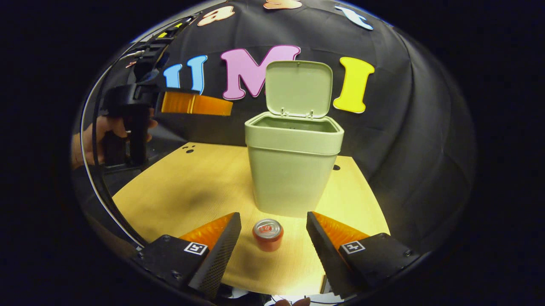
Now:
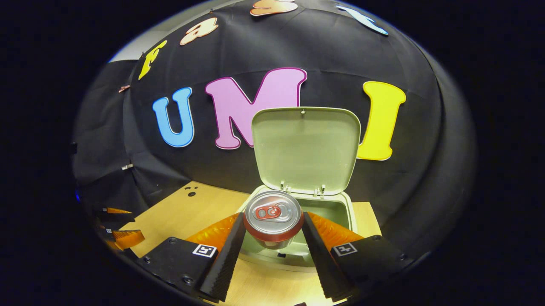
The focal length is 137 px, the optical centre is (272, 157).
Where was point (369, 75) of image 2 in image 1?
[347, 53]
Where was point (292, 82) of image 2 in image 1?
[289, 54]
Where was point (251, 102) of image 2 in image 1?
[258, 65]
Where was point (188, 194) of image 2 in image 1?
[186, 152]
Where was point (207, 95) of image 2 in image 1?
[221, 60]
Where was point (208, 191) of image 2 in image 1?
[205, 148]
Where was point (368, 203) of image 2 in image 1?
[350, 158]
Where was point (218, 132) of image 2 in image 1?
[227, 87]
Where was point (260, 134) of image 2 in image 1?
[269, 75]
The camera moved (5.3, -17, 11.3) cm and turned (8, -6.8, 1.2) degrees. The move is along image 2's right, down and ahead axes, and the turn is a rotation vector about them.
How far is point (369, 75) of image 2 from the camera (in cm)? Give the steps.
Same point in image 1: (347, 53)
Lens distortion: too large to triangulate
Estimated depth ≈ 24.2 cm
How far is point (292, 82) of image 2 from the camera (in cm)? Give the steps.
Same point in image 1: (289, 54)
Lens distortion: too large to triangulate
Estimated depth ≈ 32.7 cm
